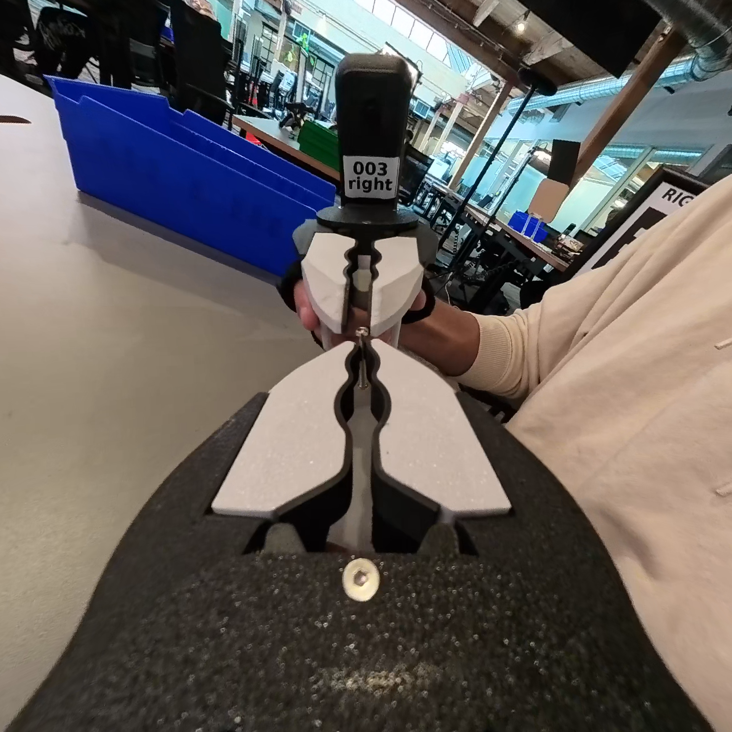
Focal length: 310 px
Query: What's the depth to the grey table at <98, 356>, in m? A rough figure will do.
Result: 0.22 metres.
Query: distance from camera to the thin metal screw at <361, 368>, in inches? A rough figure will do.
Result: 5 inches.
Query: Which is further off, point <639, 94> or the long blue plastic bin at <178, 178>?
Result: Point <639, 94>.
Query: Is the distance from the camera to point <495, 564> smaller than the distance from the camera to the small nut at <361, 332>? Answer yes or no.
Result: Yes.
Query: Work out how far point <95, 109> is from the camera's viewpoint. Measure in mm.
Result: 306 millimetres.
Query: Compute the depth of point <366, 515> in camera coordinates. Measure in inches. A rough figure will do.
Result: 9 inches.
